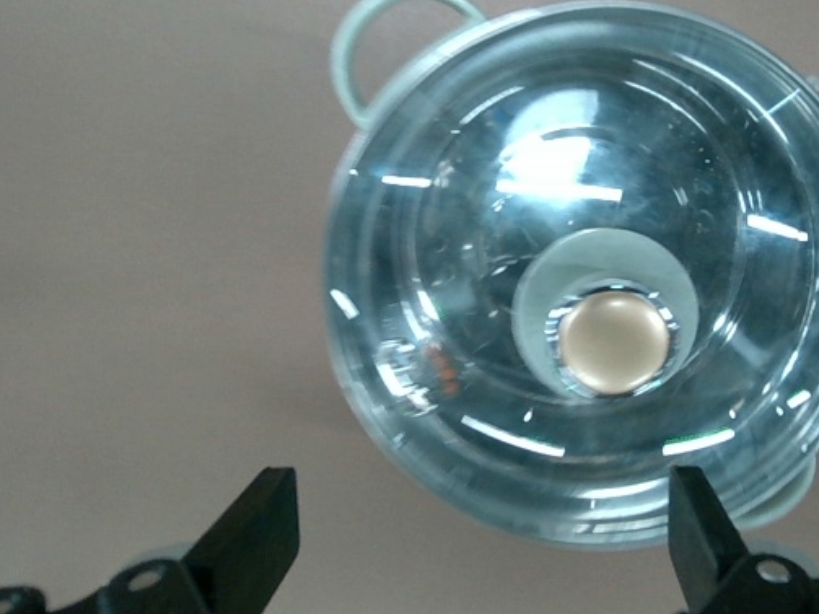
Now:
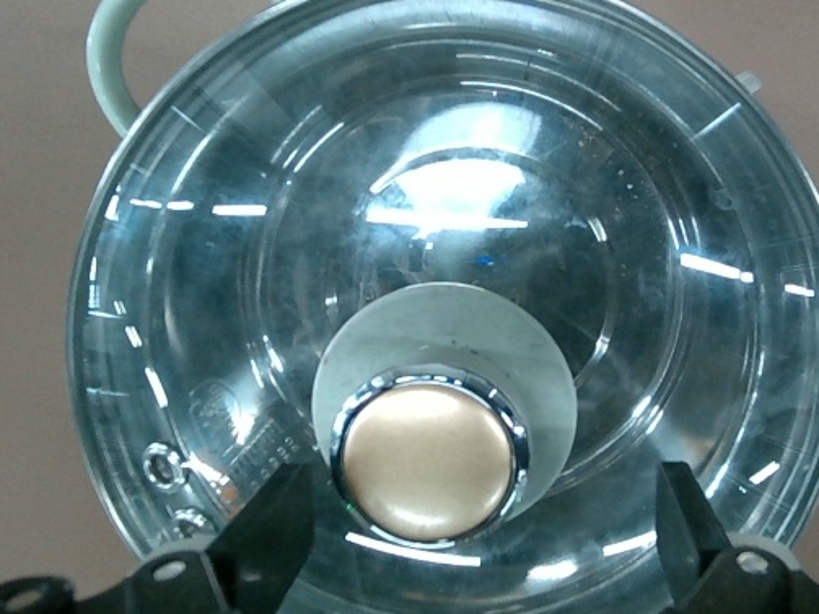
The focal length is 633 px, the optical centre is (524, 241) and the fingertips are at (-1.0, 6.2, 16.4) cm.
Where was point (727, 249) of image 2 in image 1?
[786, 213]
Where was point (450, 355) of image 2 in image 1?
[620, 275]
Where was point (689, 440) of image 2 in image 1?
[757, 349]
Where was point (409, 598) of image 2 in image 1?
[568, 462]
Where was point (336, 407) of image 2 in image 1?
[541, 312]
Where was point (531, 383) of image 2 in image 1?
[669, 297]
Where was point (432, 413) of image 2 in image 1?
[618, 310]
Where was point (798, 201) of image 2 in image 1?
out of view
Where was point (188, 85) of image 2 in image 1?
[417, 88]
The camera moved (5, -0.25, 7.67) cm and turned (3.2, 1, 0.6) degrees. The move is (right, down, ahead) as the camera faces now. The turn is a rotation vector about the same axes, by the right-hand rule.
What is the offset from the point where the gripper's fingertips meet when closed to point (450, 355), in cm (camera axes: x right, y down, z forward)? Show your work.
Match in image 1: (620, 275)
Lens distortion: small
Corrected for the turn = (620, 275) rotated by (-3.2, -1, -0.6) degrees = (610, 310)
Parallax in x = 610 - 450 = 160 px
Pixels from centre = 610 - 524 = 86 px
Depth = (focal length * move right - pixels from centre * move ahead) / parallax = (633 * 5 - 86 * 7.67) / 160 = (3165 - 659.62) / 160 = 2505.38 / 160 = 15.7 cm
Right of the camera = (x - centre x) * depth / focal length = (450 - 524) * 15.7 / 633 = -1.8 cm
Down from the camera = (y - centre y) * depth / focal length = (355 - 241) * 15.7 / 633 = 2.8 cm
From the fingertips = (right, down, depth) - fingertips = (-1.8, 2.8, 15.7) - (-1.0, 6.2, 16.4) = (-0.8, -3.4, -0.7) cm
Between the fingers? no
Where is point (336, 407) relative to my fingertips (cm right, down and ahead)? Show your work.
Match in image 1: (541, 312)
Lens distortion: small
Corrected for the turn = (541, 312) rotated by (-3.2, -1, -0.6) degrees = (531, 348)
Parallax in x = 531 - 336 = 195 px
Pixels from centre = 531 - 524 = 7 px
Depth = (focal length * move right - pixels from centre * move ahead) / parallax = (633 * 5 - 7 * 7.67) / 195 = (3165 - 53.69) / 195 = 3111.31 / 195 = 16.0 cm
Right of the camera = (x - centre x) * depth / focal length = (336 - 524) * 16.0 / 633 = -4.8 cm
Down from the camera = (y - centre y) * depth / focal length = (407 - 241) * 16.0 / 633 = 4.2 cm
From the fingertips = (right, down, depth) - fingertips = (-4.8, 4.2, 16.0) - (-1.0, 6.2, 16.4) = (-3.8, -2.0, -0.4) cm
Between the fingers? no
